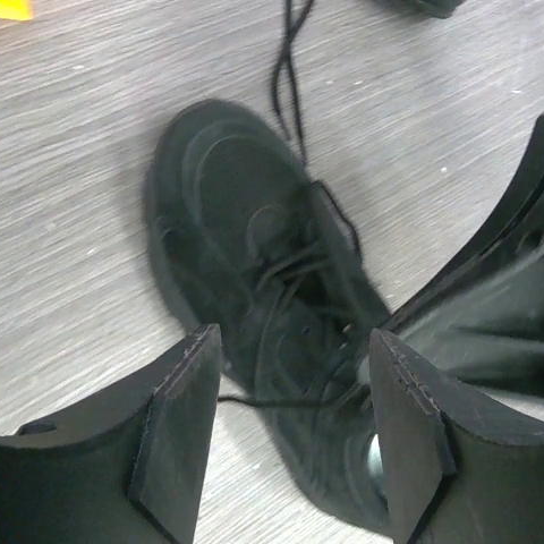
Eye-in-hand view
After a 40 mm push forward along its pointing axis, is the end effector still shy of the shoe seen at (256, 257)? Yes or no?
Yes
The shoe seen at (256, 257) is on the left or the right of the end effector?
left
